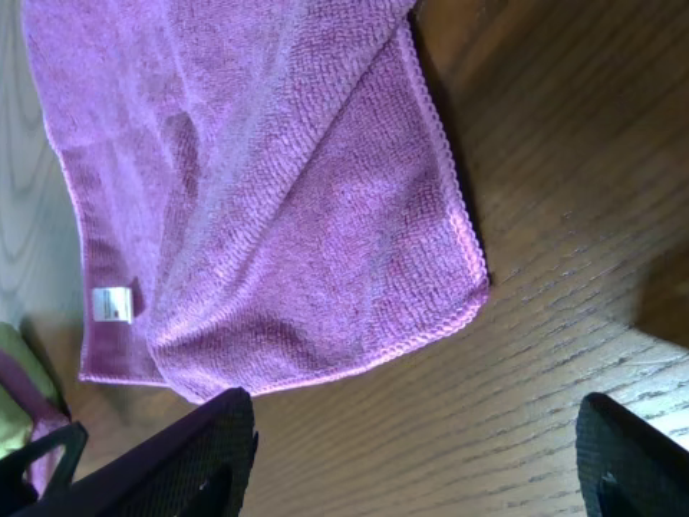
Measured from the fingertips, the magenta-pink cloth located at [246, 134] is eleven centimetres away.
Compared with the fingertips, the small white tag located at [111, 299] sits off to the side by eighteen centimetres left.
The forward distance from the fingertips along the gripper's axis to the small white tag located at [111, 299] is sixteen centimetres.
